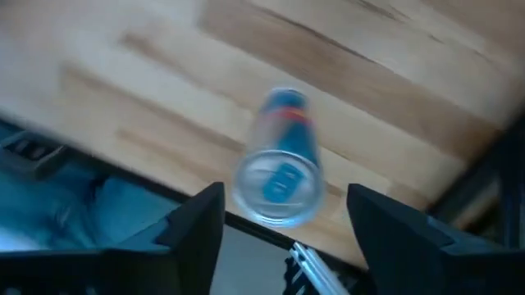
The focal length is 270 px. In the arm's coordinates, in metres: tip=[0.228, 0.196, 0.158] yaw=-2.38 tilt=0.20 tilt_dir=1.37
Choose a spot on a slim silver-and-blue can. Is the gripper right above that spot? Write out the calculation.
Slim silver-and-blue can: pixel (279, 160)
Going straight down, the gripper lands at: (298, 144)
Offset right in the picture ~ -0.010 m
Offset up in the picture ~ -0.007 m
Picture right, in the arm's axes = (cos(yaw), sin(yaw)) = (cos(-2.38), sin(-2.38)) = (-0.724, -0.690)
Picture up, in the arm's axes = (-sin(yaw), cos(yaw)) = (0.690, -0.724)
Move = offset right * picture right + offset up * picture up = -0.010 * (-0.724, -0.690) + (-0.007) * (0.690, -0.724) = (0.002, 0.012) m
New position = tip + move = (0.228, 0.196) + (0.002, 0.012) = (0.230, 0.208) m
Length of the move = sqrt(0.002**2 + 0.012**2) = 0.012 m
Lined up (within 0.02 m)? 0.012 < 0.02, so yes
